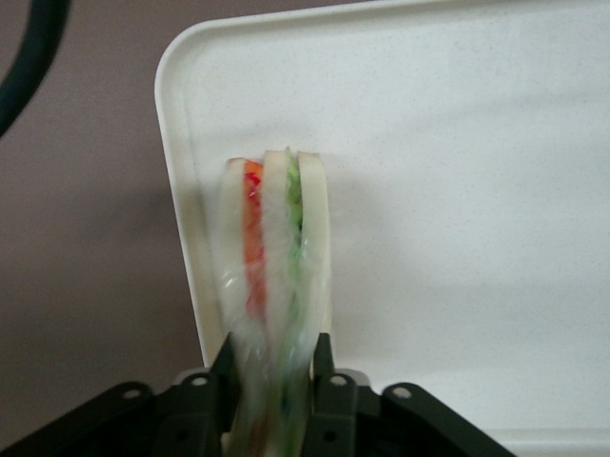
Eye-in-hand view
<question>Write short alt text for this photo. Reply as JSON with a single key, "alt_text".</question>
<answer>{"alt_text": "A black gripper holding a wrapped sandwich over a tray"}</answer>
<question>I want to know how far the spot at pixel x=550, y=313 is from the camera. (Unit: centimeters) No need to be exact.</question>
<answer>21 cm.</answer>
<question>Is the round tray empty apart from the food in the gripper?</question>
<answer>The tray isn't round; its visible corner shows straight sides.</answer>
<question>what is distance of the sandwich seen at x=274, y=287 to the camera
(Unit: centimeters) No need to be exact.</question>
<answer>14 cm.</answer>
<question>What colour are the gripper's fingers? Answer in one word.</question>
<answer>Black</answer>
